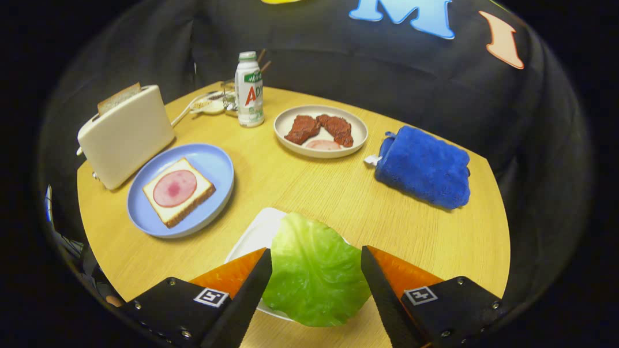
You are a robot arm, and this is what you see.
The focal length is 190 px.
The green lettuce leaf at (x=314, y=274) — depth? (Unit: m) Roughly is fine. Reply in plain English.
0.15m, roughly.
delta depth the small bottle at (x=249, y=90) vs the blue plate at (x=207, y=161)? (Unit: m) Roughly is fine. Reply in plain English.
0.05m.
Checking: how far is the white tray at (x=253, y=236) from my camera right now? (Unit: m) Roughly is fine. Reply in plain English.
0.21m, roughly.
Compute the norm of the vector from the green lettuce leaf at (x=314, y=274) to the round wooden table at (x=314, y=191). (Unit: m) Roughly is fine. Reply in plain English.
I'd say 0.15m.
